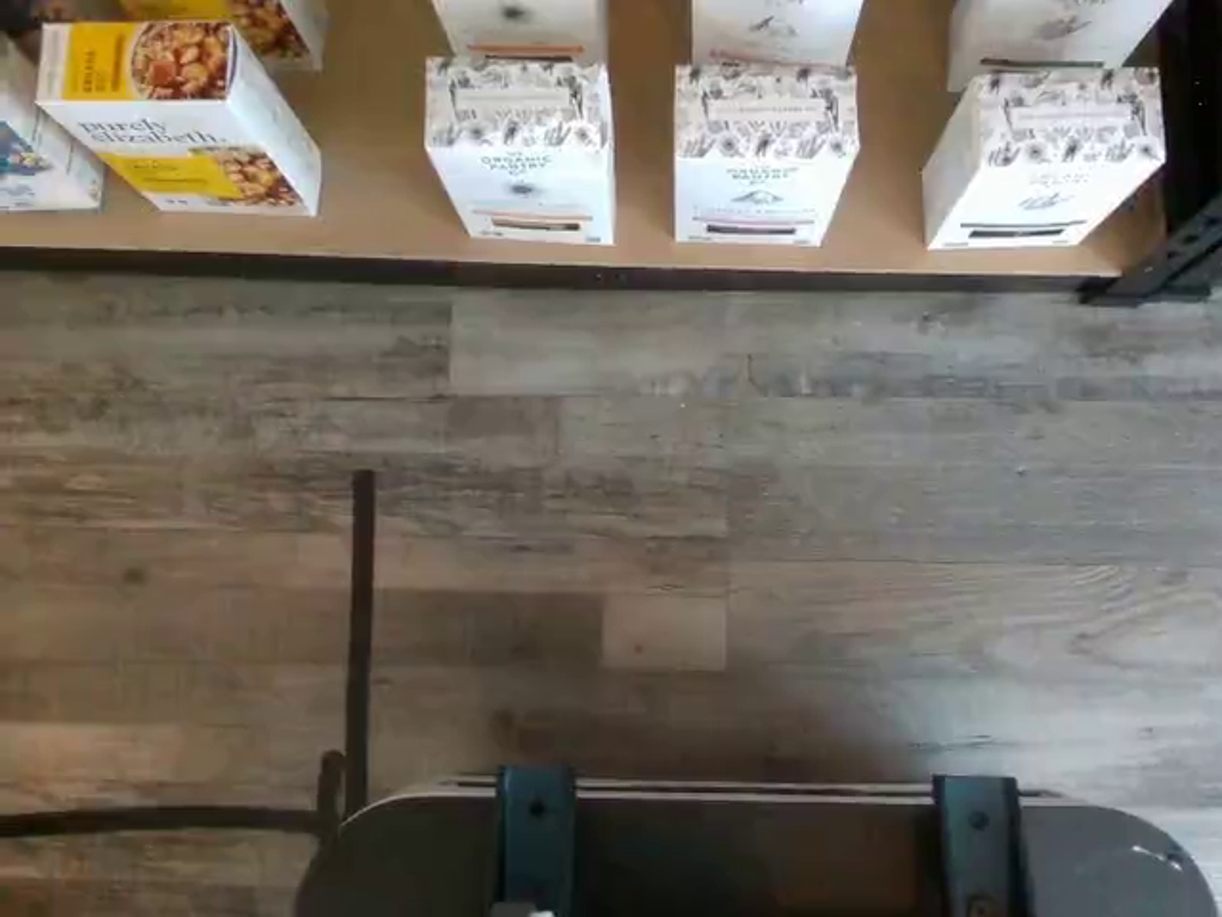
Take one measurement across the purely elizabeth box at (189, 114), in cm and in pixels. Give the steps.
True size ≈ 18.0 cm
Opposite edges: (40, 107), (297, 120)
Size in the image = √((297 - 40)² + (120 - 107)²) = 257 px
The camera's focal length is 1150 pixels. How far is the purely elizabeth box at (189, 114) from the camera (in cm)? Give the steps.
Depth = focal length · true size / size in the image = 1150 · 18.0 / 257 = 80.5 cm
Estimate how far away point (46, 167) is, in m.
0.89
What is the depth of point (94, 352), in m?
1.03
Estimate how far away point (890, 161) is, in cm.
95.4
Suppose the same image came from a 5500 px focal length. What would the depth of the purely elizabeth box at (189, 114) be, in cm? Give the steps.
Depth = focal length · true size / size in the image = 5500 · 18.0 / 257 = 385.2 cm
